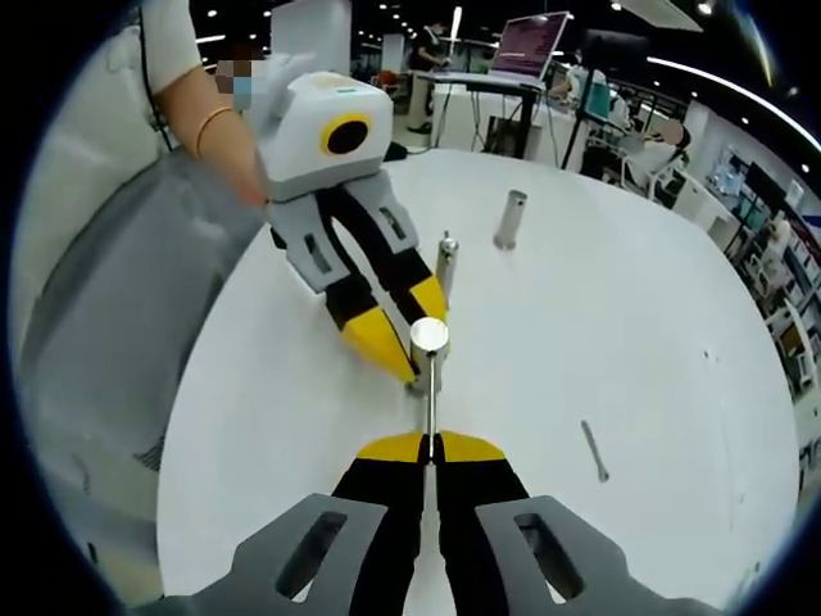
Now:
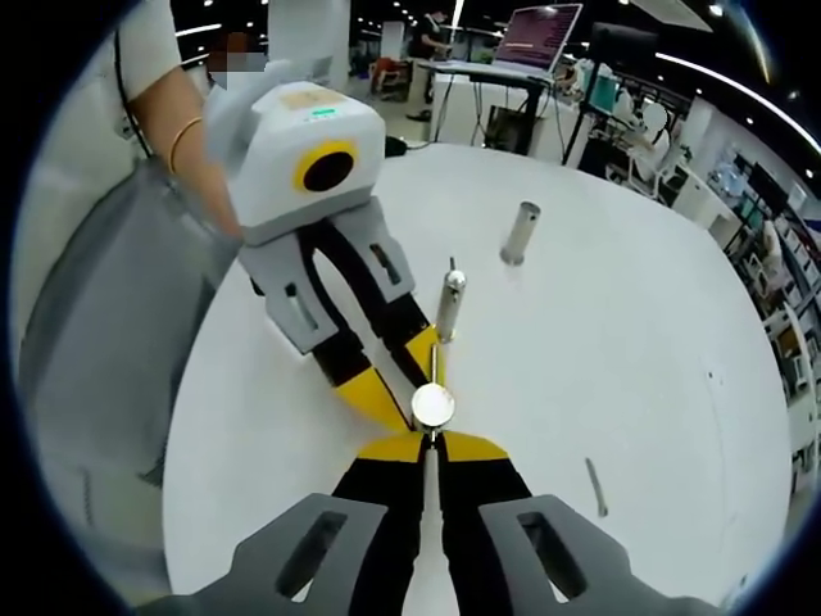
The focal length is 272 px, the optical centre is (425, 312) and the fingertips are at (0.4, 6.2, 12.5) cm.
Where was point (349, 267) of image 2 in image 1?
[359, 228]
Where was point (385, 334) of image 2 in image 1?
[391, 285]
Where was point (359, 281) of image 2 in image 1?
[368, 240]
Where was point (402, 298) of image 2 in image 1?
[407, 251]
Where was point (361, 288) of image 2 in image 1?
[369, 245]
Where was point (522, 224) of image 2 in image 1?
[511, 210]
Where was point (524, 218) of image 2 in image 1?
[512, 205]
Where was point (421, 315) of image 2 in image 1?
[424, 265]
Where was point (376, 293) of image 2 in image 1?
[384, 245]
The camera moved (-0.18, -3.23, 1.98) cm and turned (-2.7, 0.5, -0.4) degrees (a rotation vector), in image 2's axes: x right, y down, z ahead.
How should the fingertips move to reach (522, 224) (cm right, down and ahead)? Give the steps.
In image 1: (511, 210)
Lens distortion: small
Corrected for the turn = (511, 210) rotated by (2.7, -0.5, 0.4) degrees = (511, 196)
Disparity in y = 196 - 224 = -28 px
Pixels from centre = 196 - 312 = -116 px
Depth = (focal length × move down - pixels from centre × move ahead) / disparity = (272 × (-3.23) - (-116) × 1.98) / (-28) = (-878.56 - (-229.68)) / (-28) = -648.88 / (-28) = 23.2 cm
Right of the camera ≈ 9.1 cm
Down from the camera ≈ -8.2 cm
From the fingertips = (right, down, depth) - fingertips = (9.1, -8.2, 23.2) - (0.4, 6.2, 12.5) = (8.7, -14.4, 10.7) cm
Between the fingers? no
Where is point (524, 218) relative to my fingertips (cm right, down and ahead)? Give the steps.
In image 1: (512, 205)
Lens distortion: too large to triangulate
Estimated depth ≈ 22.0 cm
Right of the camera ≈ 8.8 cm
Down from the camera ≈ -8.3 cm
From the fingertips = (right, down, depth) - fingertips = (8.8, -8.3, 22.0) - (0.4, 6.2, 12.5) = (8.4, -14.5, 9.5) cm
Between the fingers? no
